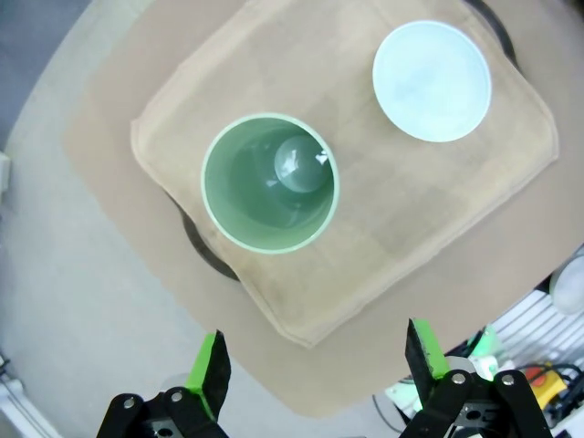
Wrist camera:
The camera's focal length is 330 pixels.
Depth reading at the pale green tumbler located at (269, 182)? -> ~34.1 cm
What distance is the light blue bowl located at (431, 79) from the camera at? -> ~26.0 cm
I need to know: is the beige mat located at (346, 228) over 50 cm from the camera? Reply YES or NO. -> NO
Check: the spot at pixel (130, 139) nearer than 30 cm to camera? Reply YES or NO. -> NO
